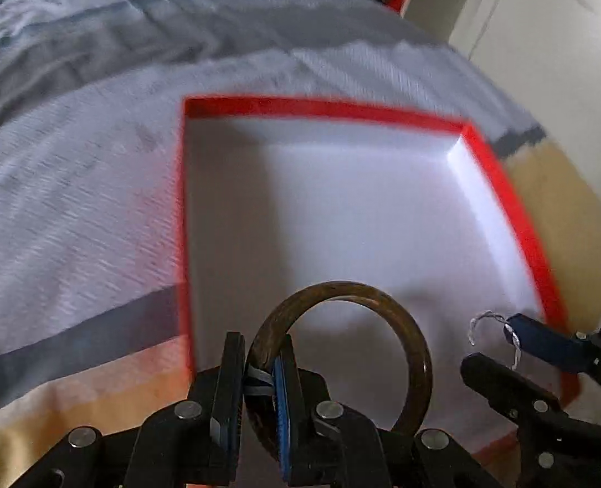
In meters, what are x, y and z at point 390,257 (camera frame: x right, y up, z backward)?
(0.052, -0.008, -0.192)

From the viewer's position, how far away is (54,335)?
11.8cm

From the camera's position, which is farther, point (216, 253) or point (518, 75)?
point (518, 75)

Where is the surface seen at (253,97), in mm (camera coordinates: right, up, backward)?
(-24, 82, -177)

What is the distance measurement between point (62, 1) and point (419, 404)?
2.136 feet

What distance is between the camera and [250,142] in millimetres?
202

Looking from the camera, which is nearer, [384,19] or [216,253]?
[216,253]

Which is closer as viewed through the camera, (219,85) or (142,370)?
(142,370)

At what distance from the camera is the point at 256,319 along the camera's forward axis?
152 millimetres

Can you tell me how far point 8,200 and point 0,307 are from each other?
70 mm

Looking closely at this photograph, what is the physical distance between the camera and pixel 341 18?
416 millimetres

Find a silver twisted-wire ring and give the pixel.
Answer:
(481,320)

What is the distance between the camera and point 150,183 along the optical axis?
175 mm

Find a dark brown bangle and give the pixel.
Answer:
(361, 316)

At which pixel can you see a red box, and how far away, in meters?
(522, 222), 0.194 meters

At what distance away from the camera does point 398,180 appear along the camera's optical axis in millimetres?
229

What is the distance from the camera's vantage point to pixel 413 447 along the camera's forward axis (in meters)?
0.07

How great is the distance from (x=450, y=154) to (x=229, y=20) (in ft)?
0.94

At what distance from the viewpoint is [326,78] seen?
28.5 centimetres

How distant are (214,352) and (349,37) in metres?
0.39
